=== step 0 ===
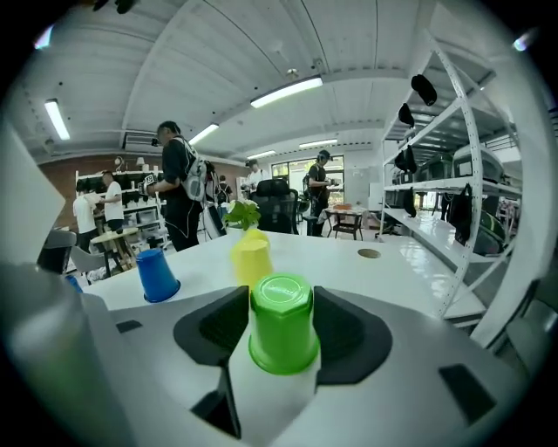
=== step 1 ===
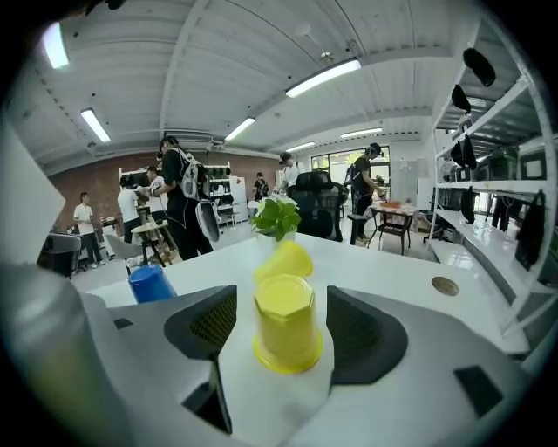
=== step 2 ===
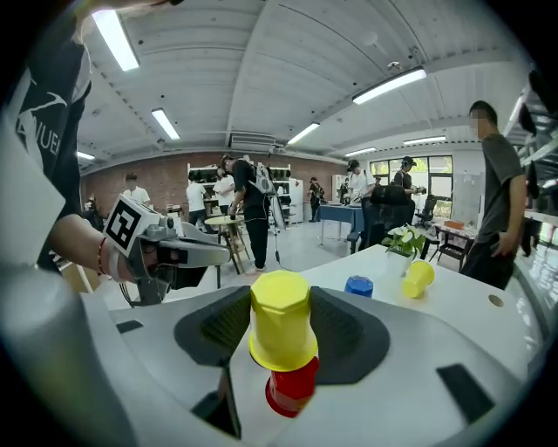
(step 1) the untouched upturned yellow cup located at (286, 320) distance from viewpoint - 7.4 centimeters
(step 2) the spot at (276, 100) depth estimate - 202.2 centimeters
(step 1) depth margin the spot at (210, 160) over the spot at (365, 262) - 341.8 centimeters
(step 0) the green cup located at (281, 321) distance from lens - 7.9 centimeters
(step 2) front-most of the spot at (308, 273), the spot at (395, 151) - the spot at (308, 273)
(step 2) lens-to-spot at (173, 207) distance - 311.7 centimeters
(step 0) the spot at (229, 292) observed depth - 8.2 centimeters
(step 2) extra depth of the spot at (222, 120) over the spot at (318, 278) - 214.5 centimeters
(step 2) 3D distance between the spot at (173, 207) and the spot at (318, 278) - 422.1 centimeters
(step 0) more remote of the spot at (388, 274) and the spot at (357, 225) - the spot at (357, 225)
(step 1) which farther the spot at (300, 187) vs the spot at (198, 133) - the spot at (198, 133)
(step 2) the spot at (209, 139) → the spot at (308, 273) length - 454.4 centimeters
